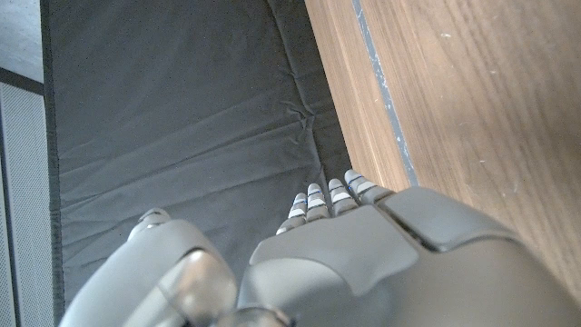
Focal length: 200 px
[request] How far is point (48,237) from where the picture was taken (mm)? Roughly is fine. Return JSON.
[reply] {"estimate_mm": 568}
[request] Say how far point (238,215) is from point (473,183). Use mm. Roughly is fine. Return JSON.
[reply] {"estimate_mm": 452}
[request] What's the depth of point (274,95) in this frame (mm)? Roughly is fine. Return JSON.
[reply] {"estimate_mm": 533}
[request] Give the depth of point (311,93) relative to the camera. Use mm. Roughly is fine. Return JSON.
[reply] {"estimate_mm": 520}
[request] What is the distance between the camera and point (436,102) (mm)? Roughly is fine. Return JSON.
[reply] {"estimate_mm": 164}
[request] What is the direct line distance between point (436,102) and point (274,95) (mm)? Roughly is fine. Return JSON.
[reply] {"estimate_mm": 420}
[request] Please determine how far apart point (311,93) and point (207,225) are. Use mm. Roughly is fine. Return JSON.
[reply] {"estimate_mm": 410}
